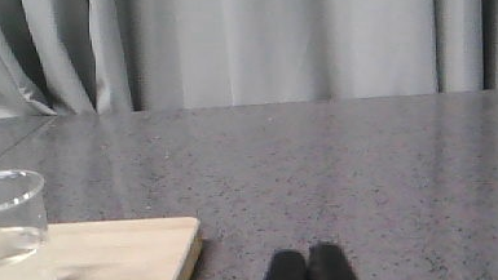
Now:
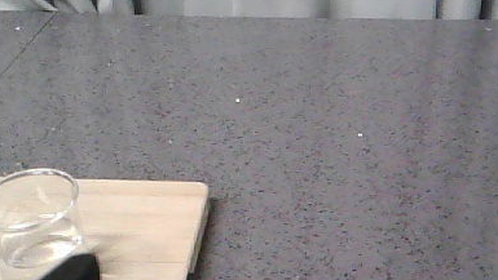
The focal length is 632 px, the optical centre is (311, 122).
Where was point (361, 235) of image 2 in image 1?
[374, 259]
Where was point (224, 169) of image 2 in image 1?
[219, 216]
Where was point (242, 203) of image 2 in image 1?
[239, 241]
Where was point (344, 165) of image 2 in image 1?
[352, 204]
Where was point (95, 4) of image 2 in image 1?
[94, 105]
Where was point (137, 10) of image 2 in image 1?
[137, 108]
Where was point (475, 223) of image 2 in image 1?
out of view
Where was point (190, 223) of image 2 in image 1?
[177, 250]
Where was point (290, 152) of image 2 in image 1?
[292, 198]
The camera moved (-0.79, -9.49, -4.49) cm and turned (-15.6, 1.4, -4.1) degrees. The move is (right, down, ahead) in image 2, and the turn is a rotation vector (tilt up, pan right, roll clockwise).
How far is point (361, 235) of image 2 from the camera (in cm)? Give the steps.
In image 1: (374, 259)
Lens distortion: small
Corrected for the turn = (374, 259) rotated by (15.6, -1.4, 4.1) degrees = (354, 88)
Parallax in y = 88 − 235 = -147 px
Pixels from centre = 88 − 122 = -34 px
Depth = (focal length × move down − pixels from centre × move ahead) ÷ parallax = (632 × (-9.49) − (-34) × (-4.49)) ÷ (-147) = (-5997.68 − 152.66) ÷ (-147) = -6150.34 ÷ (-147) = 41.8 cm
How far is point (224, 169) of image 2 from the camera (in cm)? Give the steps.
In image 1: (219, 216)
Lens distortion: small
Corrected for the turn = (219, 216) rotated by (15.6, -1.4, 4.1) degrees = (203, 36)
Parallax in y = 36 − 169 = -133 px
Pixels from centre = 36 − 122 = -86 px
Depth = (focal length × move down − pixels from centre × move ahead) ÷ parallax = (632 × (-9.49) − (-86) × (-4.49)) ÷ (-133) = (-5997.68 − 386.14) ÷ (-133) = -6383.82 ÷ (-133) = 48.0 cm
